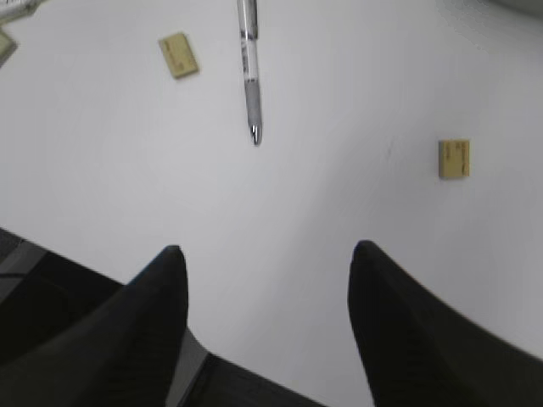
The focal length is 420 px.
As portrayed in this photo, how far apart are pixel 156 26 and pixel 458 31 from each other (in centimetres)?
24.1

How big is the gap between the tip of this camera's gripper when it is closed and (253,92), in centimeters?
23.5

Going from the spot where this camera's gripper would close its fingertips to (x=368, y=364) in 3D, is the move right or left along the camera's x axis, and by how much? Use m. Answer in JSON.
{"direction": "right", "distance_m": 0.025}

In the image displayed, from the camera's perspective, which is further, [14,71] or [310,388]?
[310,388]

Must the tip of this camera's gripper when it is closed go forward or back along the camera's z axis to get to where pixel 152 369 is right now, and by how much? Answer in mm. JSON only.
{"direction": "back", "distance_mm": 31}

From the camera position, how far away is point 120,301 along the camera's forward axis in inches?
3.43

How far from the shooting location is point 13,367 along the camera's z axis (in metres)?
0.07

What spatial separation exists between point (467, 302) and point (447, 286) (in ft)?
0.07

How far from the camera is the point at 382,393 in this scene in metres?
0.10

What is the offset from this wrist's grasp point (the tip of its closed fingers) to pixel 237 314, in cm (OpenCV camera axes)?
(-2.9, 8.5, 24.4)

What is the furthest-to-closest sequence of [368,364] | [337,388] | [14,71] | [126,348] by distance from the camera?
[337,388] > [14,71] > [368,364] > [126,348]

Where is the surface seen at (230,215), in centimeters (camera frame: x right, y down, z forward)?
(-3.6, 2.4, 35.5)

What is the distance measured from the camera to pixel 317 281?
361 mm

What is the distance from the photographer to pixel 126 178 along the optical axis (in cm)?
35.2

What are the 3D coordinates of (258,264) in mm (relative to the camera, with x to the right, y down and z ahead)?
(-13, 66, 360)

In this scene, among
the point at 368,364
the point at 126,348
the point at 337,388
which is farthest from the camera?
the point at 337,388

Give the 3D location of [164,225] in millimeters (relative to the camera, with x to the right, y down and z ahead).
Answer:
(-93, 32, 356)

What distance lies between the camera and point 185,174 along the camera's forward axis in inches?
13.80

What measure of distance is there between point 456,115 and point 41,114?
0.34 meters

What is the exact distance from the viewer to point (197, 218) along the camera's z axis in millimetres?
355

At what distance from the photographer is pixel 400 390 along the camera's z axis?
8.2 cm

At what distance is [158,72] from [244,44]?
7.5 cm

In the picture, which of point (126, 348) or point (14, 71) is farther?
point (14, 71)

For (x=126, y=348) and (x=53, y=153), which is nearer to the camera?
(x=126, y=348)

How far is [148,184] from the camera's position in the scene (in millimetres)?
352

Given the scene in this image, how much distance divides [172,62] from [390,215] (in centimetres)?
21.8

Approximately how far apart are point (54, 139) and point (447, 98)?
1.066 feet
